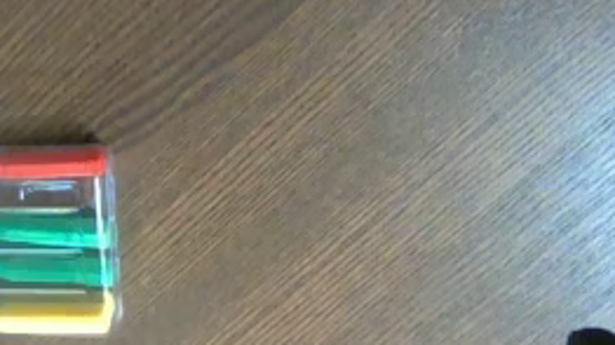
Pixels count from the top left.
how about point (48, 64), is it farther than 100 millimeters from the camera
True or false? True.
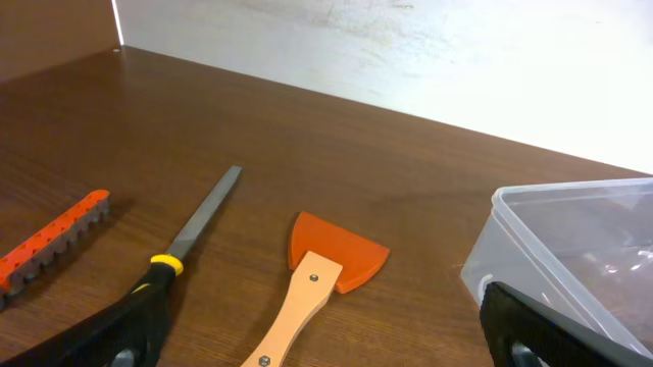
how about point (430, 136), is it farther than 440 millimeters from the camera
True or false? True.
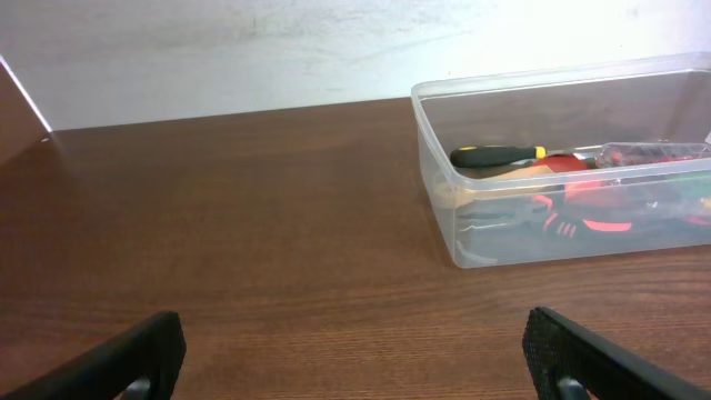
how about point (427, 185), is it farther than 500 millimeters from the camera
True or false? False.
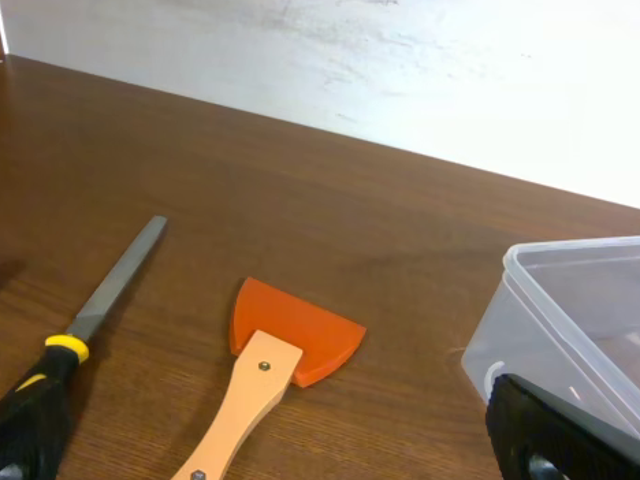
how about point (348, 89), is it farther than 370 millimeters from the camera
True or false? True.
